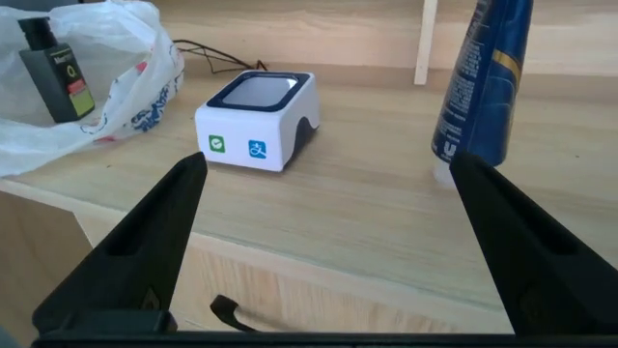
<question>Can I get the width of the scanner at (257,118)?
a) 17 in
b) 10 in
c) 3 in
d) 5 in</question>
<answer>d) 5 in</answer>
<question>Can you tell how far the tube at (480,87) is from the camera?
a) 8 in
b) 15 in</question>
<answer>a) 8 in</answer>
<question>So which is further, the scanner at (257,118) or the bottle at (56,72)?
a) the bottle
b) the scanner</question>
<answer>a) the bottle</answer>
